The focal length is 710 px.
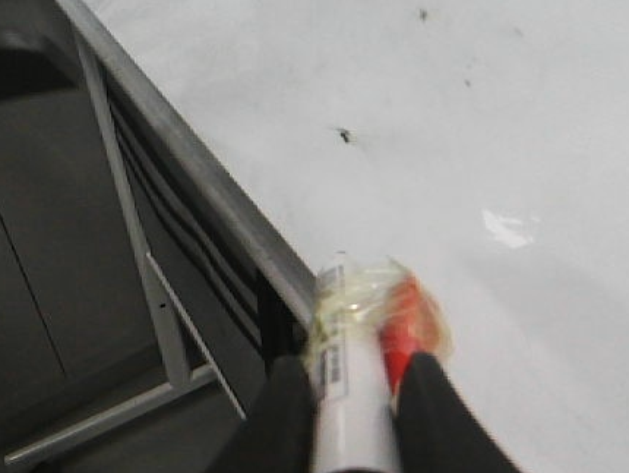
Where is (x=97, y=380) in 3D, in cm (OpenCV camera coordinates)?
(-38.4, 25.4, 131.7)

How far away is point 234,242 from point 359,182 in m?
0.093

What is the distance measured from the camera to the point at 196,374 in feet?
4.421

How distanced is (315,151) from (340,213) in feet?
0.141

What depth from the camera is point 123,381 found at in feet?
4.427

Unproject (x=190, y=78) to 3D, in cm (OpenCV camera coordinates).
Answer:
(-8.2, -10.5, 48.2)

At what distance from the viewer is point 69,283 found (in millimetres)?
1157

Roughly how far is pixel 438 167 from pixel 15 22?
75.1 cm

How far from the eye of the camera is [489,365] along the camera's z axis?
27.3 cm

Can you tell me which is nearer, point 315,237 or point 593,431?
point 593,431

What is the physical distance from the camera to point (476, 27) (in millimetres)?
316

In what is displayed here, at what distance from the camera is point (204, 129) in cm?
45.5

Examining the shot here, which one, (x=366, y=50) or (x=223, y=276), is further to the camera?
(x=223, y=276)

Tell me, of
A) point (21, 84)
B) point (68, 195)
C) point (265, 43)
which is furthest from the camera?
point (68, 195)

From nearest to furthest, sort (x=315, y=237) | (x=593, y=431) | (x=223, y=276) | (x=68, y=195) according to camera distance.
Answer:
(x=593, y=431)
(x=315, y=237)
(x=223, y=276)
(x=68, y=195)

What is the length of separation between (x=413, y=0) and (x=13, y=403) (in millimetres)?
1138

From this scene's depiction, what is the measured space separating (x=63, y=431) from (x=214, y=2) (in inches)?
40.01

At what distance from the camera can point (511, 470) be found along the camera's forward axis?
80mm

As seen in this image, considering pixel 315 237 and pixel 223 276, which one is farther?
pixel 223 276

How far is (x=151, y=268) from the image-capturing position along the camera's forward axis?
1.125 m

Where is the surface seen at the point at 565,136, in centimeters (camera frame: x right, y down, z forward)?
(9.7, -3.9, 27.2)

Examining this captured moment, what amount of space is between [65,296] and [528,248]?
1021 mm

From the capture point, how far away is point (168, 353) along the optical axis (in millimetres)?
1286
